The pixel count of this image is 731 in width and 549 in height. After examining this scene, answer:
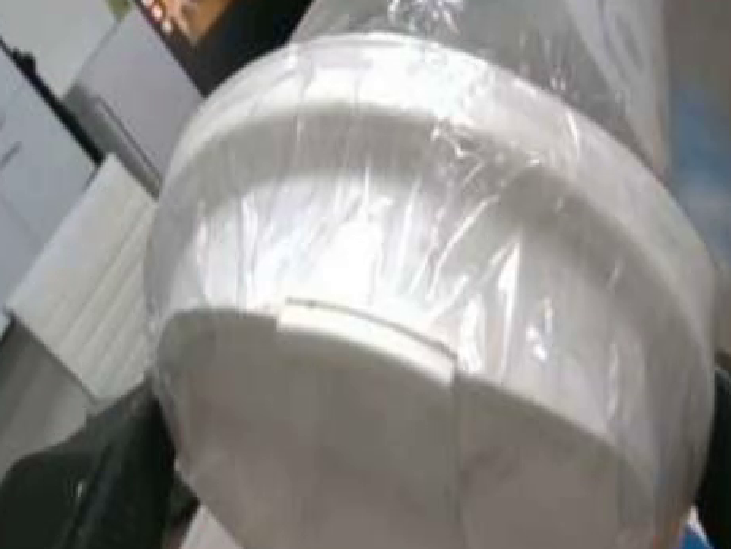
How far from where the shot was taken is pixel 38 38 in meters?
2.610

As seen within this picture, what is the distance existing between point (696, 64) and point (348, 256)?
266 mm

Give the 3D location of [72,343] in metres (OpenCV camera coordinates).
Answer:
(-0.696, 0.124, 1.806)

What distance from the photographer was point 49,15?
265.4 centimetres

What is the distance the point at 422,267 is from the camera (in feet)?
0.306

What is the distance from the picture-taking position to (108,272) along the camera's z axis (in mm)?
1897

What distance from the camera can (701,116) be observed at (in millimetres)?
323

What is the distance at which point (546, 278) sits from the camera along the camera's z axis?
9.4 cm

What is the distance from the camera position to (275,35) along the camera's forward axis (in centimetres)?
126.9

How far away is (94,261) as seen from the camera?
188.0cm

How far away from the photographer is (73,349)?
1.805 meters

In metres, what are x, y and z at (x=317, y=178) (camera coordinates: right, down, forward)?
(-0.006, -0.009, 0.100)

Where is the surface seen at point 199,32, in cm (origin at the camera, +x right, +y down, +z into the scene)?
(-26.2, -28.5, 122.6)
